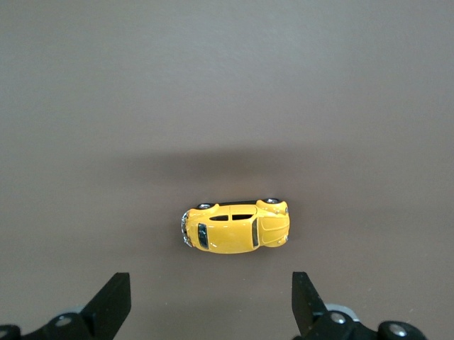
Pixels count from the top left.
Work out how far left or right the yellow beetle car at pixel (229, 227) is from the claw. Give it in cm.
Right 1.0 centimetres.

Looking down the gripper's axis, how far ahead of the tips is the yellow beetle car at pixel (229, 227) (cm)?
About 9.3 centimetres.

